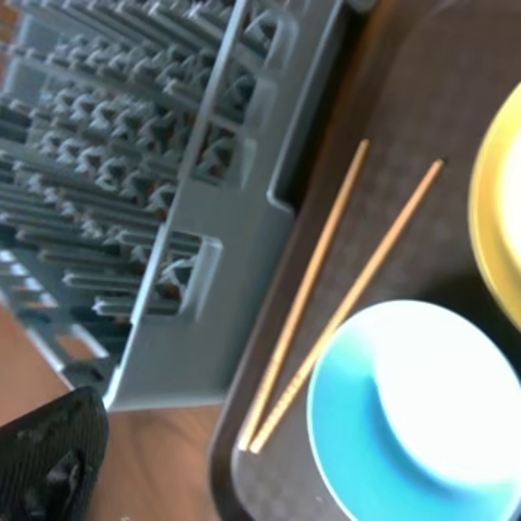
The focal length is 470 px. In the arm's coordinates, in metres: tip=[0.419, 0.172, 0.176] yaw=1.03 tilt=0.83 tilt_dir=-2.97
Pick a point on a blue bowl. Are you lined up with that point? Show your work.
Blue bowl: pixel (385, 453)
Where the gripper would land if lowered vertically: (516, 381)
Gap right in the image ≈ -0.085 m
Gap up in the image ≈ -0.049 m
Image right, in the arm's axes = (cos(yaw), sin(yaw)) = (cos(1.03), sin(1.03)) = (0.515, 0.857)
Image up, in the arm's axes = (-sin(yaw), cos(yaw)) = (-0.857, 0.515)
Move = gap right · image right + gap up · image up = -0.085 · (0.515, 0.857) + (-0.049) · (-0.857, 0.515) = (-0.002, -0.098) m
Target = tip + move = (0.419, 0.172) + (-0.002, -0.098) = (0.417, 0.074) m
Distance to move = √((-0.002)² + (-0.098)²) = 0.098 m
Lined up (within 0.02 m)? 0.098 ≥ 0.02, so no
